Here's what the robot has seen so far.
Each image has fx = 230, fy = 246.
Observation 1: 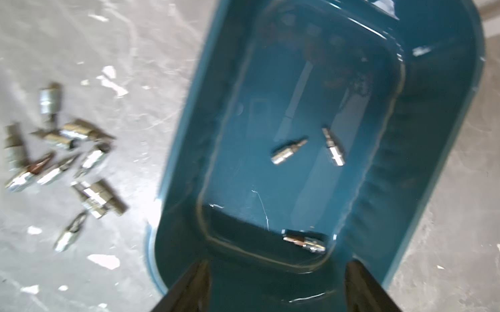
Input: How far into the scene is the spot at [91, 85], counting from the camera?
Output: 20.2 centimetres
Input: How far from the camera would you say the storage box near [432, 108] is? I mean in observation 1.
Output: 15.0 centimetres
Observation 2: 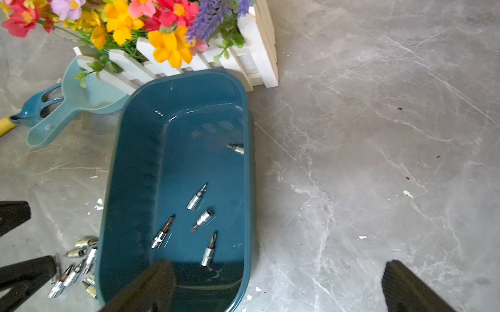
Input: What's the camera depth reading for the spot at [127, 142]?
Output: 29.9 centimetres
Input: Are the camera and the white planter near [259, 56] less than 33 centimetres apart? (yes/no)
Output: yes
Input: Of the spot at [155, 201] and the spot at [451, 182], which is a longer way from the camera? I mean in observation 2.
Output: the spot at [155, 201]
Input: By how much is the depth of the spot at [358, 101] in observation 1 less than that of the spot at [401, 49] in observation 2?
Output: 8.2 centimetres
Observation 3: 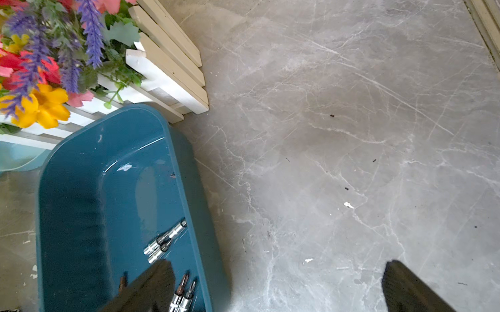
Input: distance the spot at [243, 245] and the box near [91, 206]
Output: 20.4 centimetres
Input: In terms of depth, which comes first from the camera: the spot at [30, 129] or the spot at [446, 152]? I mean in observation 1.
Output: the spot at [446, 152]
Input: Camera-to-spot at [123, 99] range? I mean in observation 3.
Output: 25.2 centimetres
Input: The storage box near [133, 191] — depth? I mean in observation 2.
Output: 30.3 centimetres
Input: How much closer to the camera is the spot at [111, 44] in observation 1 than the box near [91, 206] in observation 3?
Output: 12.2 centimetres
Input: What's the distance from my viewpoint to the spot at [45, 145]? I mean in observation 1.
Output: 21.3 centimetres
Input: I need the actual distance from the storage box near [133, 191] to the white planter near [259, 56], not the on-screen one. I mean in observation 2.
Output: 22.0 centimetres
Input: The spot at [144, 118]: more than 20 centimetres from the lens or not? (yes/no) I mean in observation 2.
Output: yes
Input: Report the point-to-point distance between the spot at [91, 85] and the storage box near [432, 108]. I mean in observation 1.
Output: 27.0 centimetres
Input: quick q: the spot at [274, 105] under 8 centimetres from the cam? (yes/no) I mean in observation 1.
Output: no
